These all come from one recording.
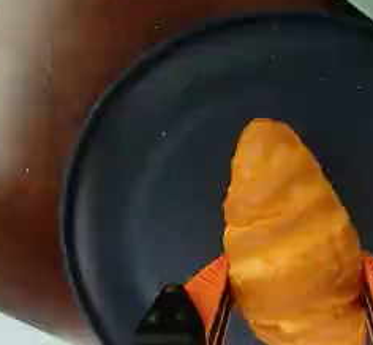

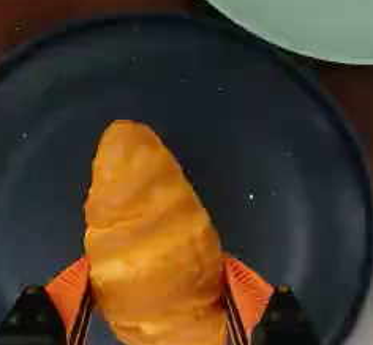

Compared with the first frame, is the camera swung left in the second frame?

No.

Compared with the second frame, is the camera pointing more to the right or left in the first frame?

Left.

